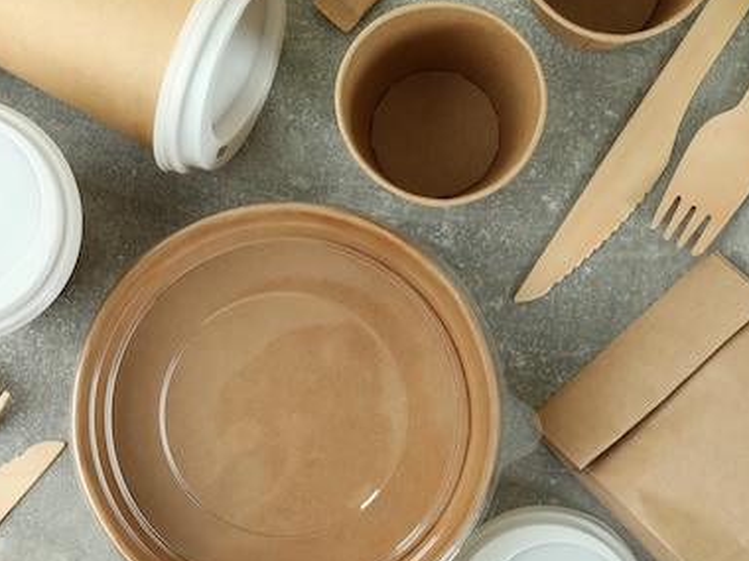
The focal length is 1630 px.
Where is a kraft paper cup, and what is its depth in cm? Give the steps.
Location: (440, 103)
Edges: (336, 81), (543, 124)
Size in the image = √((543 − 336)² + (124 − 81)²) = 211 px
True size ≈ 7.8 cm
Distance = focal length × true size ÷ size in the image = 1630 × 7.8 ÷ 211 = 60.3 cm
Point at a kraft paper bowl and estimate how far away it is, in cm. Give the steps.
Location: (286, 418)
Edges: (81, 355), (491, 481)
Size in the image = √((491 − 81)² + (481 − 355)²) = 429 px
True size ≈ 14.9 cm
Distance = focal length × true size ÷ size in the image = 1630 × 14.9 ÷ 429 = 56.6 cm
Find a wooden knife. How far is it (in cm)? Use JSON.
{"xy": [653, 123], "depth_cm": 60.4}
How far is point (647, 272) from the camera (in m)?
0.61
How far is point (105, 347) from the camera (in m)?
0.56
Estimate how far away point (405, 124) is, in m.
0.61
